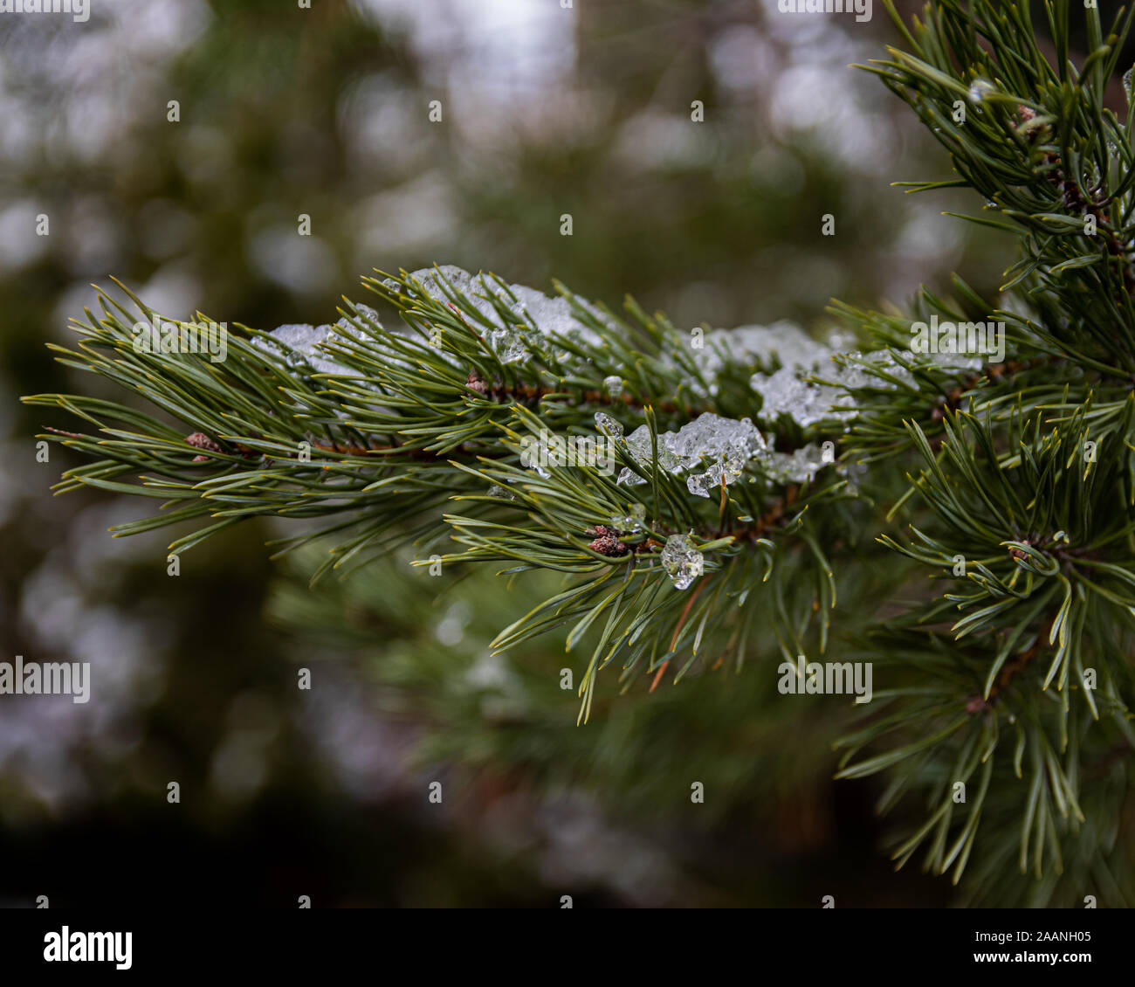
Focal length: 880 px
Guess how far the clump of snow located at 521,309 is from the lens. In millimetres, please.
The camera is 243 millimetres from the clump of snow located at 521,309.
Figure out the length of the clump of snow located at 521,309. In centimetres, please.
It's about 7 centimetres long.
